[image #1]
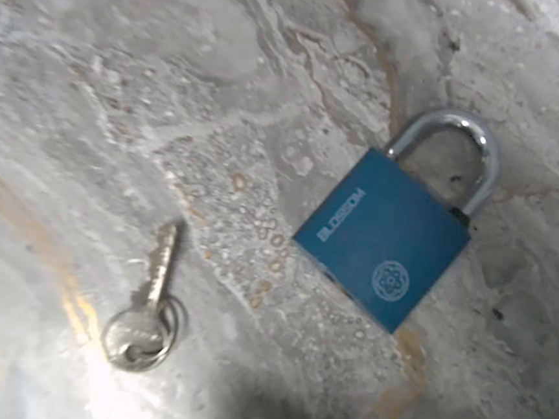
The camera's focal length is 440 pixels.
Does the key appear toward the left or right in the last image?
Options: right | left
left
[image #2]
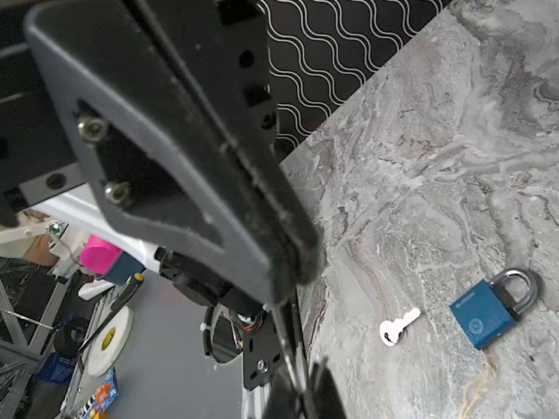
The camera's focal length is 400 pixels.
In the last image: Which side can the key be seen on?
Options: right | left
right
